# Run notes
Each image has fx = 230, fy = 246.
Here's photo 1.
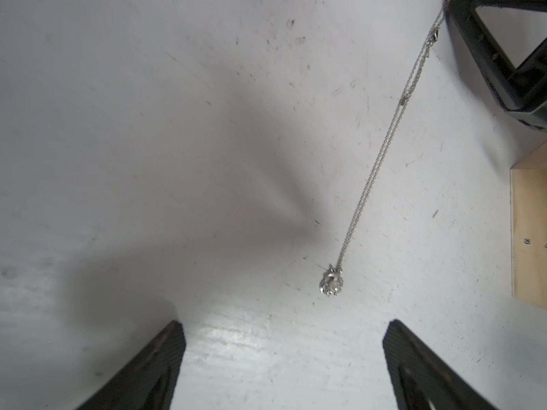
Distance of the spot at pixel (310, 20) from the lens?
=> ~4.3 inches
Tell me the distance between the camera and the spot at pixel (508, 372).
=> ~11.1 inches
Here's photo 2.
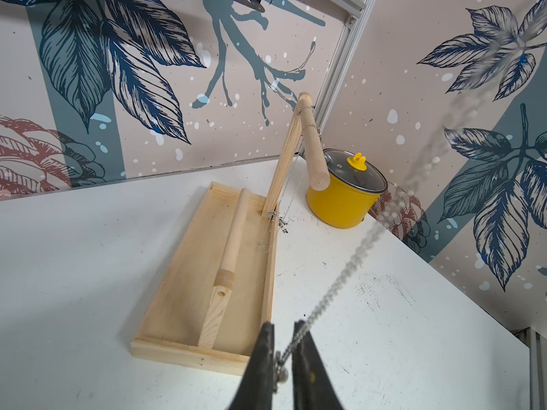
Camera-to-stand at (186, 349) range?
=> ~10.2 inches
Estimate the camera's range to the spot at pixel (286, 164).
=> ~17.1 inches
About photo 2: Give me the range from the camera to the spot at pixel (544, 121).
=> ~15.7 inches
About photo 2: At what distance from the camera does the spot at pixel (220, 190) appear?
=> ~18.9 inches
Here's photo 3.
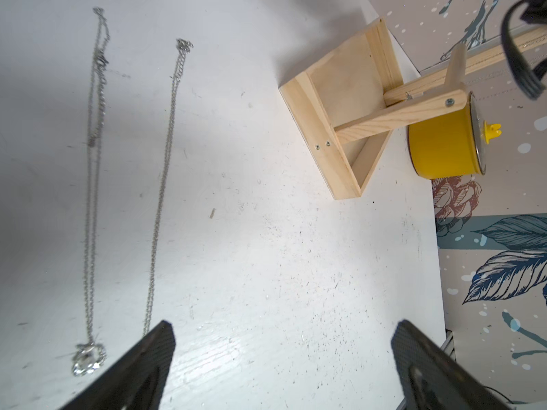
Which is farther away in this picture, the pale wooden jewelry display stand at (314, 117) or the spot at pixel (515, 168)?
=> the spot at pixel (515, 168)
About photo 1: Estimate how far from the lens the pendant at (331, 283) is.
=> ~5.3 inches
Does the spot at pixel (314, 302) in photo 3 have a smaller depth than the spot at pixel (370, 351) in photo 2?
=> yes
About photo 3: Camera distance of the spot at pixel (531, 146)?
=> ~20.9 inches
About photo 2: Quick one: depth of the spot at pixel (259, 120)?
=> ~25.6 inches
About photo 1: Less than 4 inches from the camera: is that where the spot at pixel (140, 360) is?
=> yes
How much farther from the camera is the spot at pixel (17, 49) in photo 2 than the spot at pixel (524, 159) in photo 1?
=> 3.6 inches
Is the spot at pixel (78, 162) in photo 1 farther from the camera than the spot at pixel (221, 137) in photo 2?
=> no
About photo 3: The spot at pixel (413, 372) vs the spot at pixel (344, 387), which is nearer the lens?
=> the spot at pixel (413, 372)
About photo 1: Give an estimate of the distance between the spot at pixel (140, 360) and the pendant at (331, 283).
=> ~3.8 inches
